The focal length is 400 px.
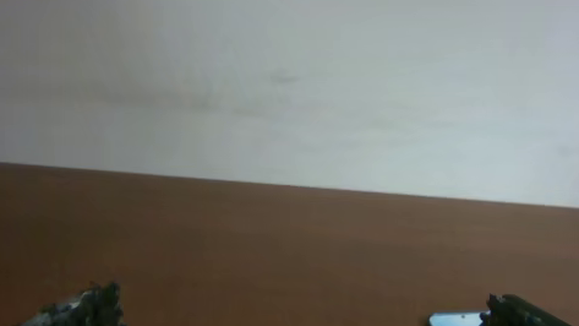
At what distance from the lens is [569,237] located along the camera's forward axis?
54.4 cm

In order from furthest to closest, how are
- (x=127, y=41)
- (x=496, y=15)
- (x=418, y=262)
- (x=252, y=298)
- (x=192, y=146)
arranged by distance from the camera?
(x=192, y=146)
(x=127, y=41)
(x=496, y=15)
(x=418, y=262)
(x=252, y=298)

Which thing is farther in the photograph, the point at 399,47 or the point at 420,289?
the point at 399,47

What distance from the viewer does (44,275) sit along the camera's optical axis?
41.7cm

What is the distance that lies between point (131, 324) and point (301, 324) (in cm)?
15.4

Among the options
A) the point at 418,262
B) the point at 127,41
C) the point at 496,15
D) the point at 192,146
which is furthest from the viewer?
the point at 192,146

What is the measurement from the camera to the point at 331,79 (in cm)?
58.7

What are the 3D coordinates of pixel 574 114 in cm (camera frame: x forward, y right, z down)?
(57.7, 43.2, -7.3)

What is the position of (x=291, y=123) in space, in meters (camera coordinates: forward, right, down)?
(0.616, 0.004, -0.061)

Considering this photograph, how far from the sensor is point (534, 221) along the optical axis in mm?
582

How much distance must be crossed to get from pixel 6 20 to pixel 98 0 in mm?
142

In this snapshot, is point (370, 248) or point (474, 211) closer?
point (370, 248)

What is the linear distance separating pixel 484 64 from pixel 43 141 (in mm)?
693

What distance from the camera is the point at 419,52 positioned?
563mm

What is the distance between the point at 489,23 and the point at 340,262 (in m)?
0.387

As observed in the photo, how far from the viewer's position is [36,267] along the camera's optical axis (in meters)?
0.429

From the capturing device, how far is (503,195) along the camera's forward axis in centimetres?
63.4

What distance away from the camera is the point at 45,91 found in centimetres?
62.7

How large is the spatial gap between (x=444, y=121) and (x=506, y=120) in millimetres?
93

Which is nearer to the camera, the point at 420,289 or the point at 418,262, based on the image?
the point at 420,289

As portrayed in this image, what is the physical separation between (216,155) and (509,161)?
46.8 cm

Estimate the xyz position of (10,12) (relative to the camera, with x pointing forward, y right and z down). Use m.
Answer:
(0.587, -0.397, -0.214)

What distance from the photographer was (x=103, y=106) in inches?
24.73
